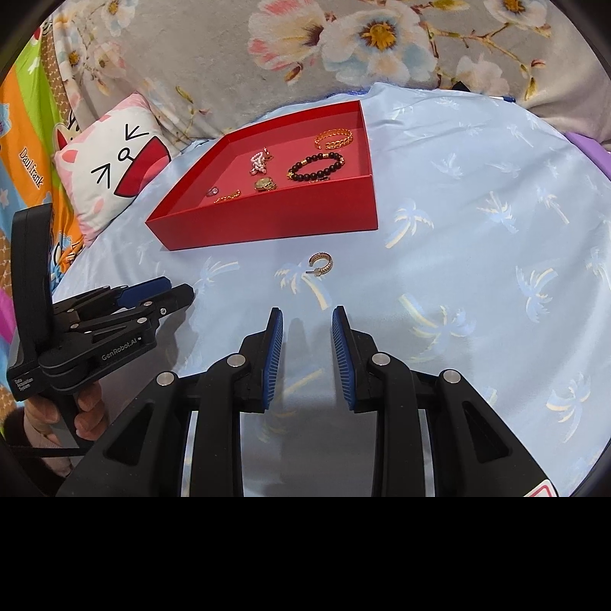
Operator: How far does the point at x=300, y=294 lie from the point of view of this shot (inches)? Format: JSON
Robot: {"value_in": 6.4}
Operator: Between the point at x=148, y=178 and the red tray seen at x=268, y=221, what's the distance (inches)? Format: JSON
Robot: {"value_in": 20.3}
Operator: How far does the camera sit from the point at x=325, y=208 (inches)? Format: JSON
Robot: {"value_in": 6.8}
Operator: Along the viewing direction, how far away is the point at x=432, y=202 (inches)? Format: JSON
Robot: {"value_in": 7.3}
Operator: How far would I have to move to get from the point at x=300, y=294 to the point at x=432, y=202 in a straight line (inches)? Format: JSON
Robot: {"value_in": 5.5}
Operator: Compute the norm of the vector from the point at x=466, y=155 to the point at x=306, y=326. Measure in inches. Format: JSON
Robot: {"value_in": 10.3}
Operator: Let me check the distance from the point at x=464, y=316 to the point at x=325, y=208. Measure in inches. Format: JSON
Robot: {"value_in": 4.8}
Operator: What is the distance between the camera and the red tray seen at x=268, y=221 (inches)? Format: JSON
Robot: {"value_in": 7.6}
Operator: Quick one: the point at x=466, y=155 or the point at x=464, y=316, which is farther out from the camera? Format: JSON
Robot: {"value": "point at x=466, y=155"}
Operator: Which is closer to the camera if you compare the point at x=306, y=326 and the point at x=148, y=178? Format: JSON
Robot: {"value": "point at x=306, y=326"}
